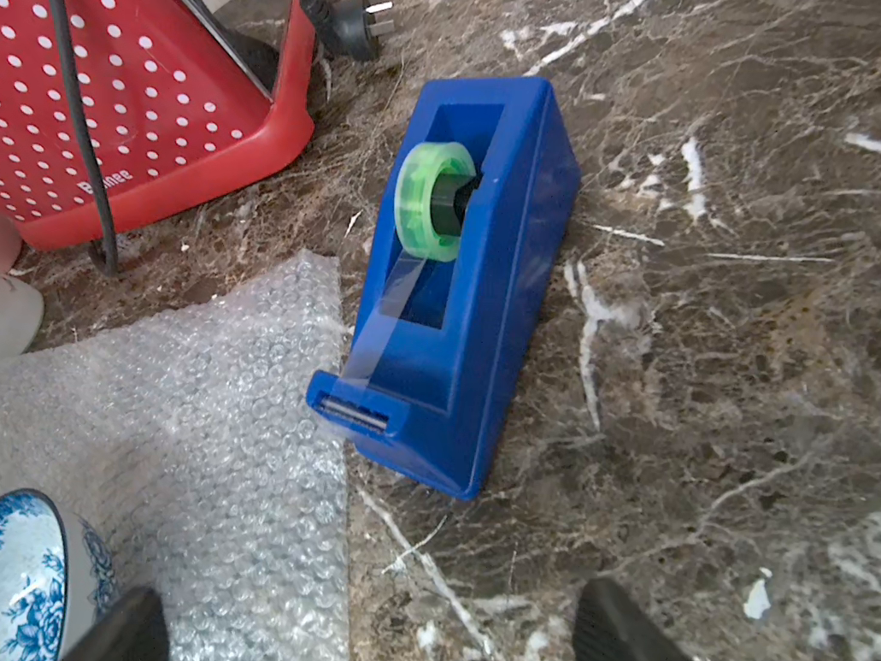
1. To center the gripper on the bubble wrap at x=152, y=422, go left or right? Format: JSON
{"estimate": "left"}
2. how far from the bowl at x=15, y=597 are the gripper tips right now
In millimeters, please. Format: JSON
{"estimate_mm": 276}
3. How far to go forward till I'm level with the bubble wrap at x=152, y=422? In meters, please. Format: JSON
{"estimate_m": 0.209}
